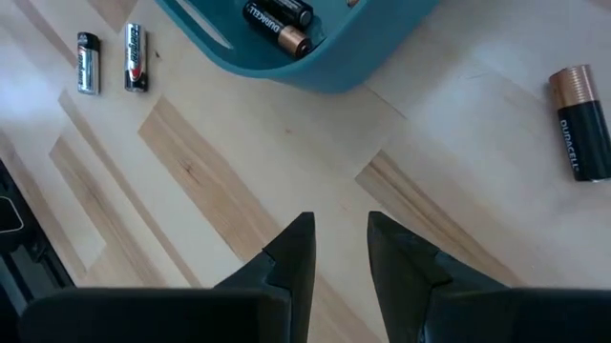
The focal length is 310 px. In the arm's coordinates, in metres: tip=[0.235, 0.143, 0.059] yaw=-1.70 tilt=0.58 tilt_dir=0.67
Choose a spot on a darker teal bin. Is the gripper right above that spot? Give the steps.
Darker teal bin: at (357, 34)
Where the gripper would land: (379, 212)
Offset right in the picture ≈ 0.007 m, ignoring height (the point only appears left of the landing spot because of the viewpoint)
Offset up in the picture ≈ 0.069 m
Picture right, in the arm's axes = (cos(yaw), sin(yaw)) = (cos(-1.70), sin(-1.70)) = (-0.129, -0.992)
Picture up, in the arm's axes = (-sin(yaw), cos(yaw)) = (0.992, -0.129)
Move = offset right * picture right + offset up * picture up = 0.007 * (-0.129, -0.992) + 0.069 * (0.992, -0.129) = (0.068, -0.016) m
New position = tip + move = (0.235, 0.143) + (0.068, -0.016) = (0.303, 0.127) m
Length of the move = sqrt(0.068^2 + (-0.016)^2) = 0.070 m
Lined up (within 0.02 m)? 0.070 >= 0.02, so no
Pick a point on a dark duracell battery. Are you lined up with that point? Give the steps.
Dark duracell battery: at (571, 81)
Where the gripper would land: (379, 212)
Offset right in the picture ≈ 0.083 m
Offset up in the picture ≈ 0.059 m
Picture right, in the arm's axes = (cos(yaw), sin(yaw)) = (cos(-1.70), sin(-1.70)) = (-0.129, -0.992)
Picture up, in the arm's axes = (-sin(yaw), cos(yaw)) = (0.992, -0.129)
Move = offset right * picture right + offset up * picture up = 0.083 * (-0.129, -0.992) + 0.059 * (0.992, -0.129) = (0.048, -0.090) m
New position = tip + move = (0.235, 0.143) + (0.048, -0.090) = (0.283, 0.053) m
Length of the move = sqrt(0.048^2 + (-0.090)^2) = 0.102 m
Lined up (within 0.02 m)? 0.102 >= 0.02, so no
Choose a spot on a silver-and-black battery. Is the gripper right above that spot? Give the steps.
Silver-and-black battery: at (88, 38)
Where the gripper would land: (379, 212)
Offset right in the picture ≈ -0.230 m
Offset up in the picture ≈ 0.133 m
Picture right, in the arm's axes = (cos(yaw), sin(yaw)) = (cos(-1.70), sin(-1.70)) = (-0.129, -0.992)
Picture up, in the arm's axes = (-sin(yaw), cos(yaw)) = (0.992, -0.129)
Move = offset right * picture right + offset up * picture up = -0.230 * (-0.129, -0.992) + 0.133 * (0.992, -0.129) = (0.162, 0.211) m
New position = tip + move = (0.235, 0.143) + (0.162, 0.211) = (0.397, 0.354) m
Length of the move = sqrt(0.162^2 + 0.211^2) = 0.266 m
Lined up (within 0.02 m)? 0.266 >= 0.02, so no
